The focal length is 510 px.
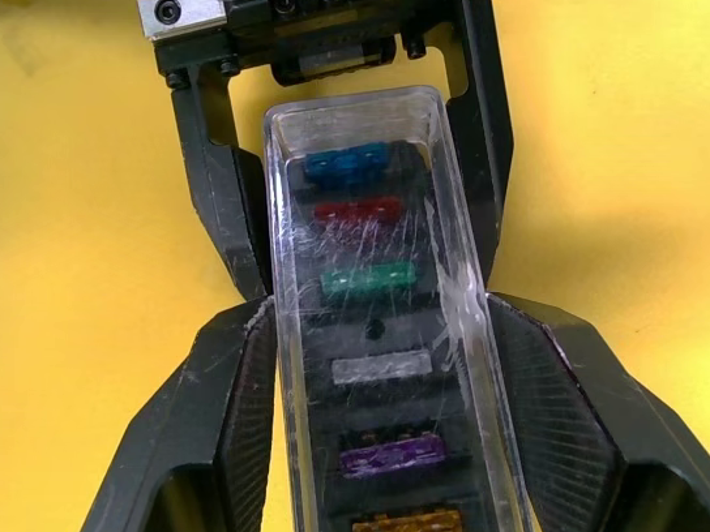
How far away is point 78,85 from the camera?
171 millimetres

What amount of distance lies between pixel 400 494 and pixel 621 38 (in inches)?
5.77

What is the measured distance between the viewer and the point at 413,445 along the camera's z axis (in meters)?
0.09

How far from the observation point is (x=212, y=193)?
12.3 cm

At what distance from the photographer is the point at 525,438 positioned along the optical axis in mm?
82

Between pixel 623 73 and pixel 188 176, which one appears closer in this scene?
pixel 188 176

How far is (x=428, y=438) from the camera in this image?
0.10m

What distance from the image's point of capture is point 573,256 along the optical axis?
0.13 meters

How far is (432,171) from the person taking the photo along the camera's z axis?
10.8 cm

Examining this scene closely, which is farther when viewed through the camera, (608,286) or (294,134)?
(608,286)

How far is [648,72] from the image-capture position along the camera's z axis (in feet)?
0.50

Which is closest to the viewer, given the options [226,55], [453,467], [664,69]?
[453,467]

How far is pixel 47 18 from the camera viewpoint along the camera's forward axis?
183 mm

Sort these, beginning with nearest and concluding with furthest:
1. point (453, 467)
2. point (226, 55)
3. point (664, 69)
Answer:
point (453, 467)
point (226, 55)
point (664, 69)

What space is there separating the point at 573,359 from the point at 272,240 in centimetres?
6.2

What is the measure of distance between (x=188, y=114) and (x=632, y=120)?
0.12m

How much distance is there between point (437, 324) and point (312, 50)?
0.258 feet

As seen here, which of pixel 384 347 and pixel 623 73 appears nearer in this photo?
pixel 384 347

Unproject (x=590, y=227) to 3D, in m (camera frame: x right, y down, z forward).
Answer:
(0.062, -0.010, 0.137)

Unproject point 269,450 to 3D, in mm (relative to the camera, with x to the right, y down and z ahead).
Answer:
(-14, 30, 82)

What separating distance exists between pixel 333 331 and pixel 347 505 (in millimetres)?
32

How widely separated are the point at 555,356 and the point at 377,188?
0.05m

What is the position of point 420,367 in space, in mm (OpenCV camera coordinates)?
(13, 20, 99)
